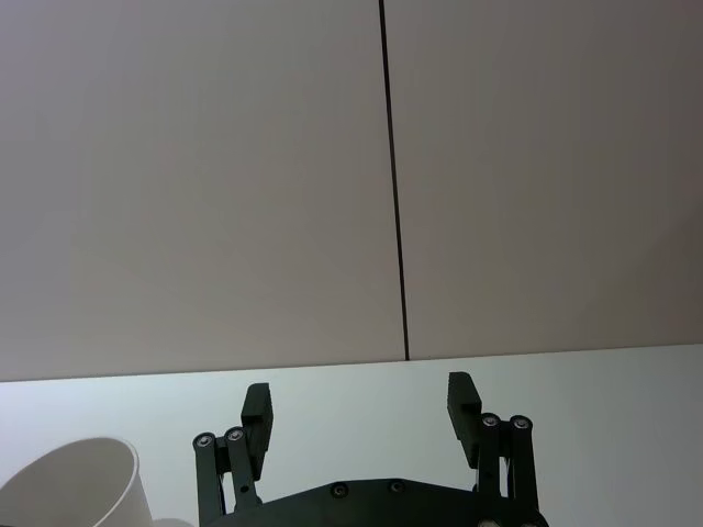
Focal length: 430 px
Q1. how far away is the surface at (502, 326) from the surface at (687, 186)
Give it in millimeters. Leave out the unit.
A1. 221

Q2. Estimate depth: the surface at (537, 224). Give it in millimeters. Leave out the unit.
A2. 432

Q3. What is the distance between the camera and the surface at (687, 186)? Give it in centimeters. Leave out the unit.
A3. 40.2

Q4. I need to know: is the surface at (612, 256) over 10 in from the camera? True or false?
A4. True.

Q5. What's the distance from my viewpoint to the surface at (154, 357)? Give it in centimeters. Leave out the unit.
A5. 55.0

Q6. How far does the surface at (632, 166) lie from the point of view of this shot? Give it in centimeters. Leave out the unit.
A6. 39.9

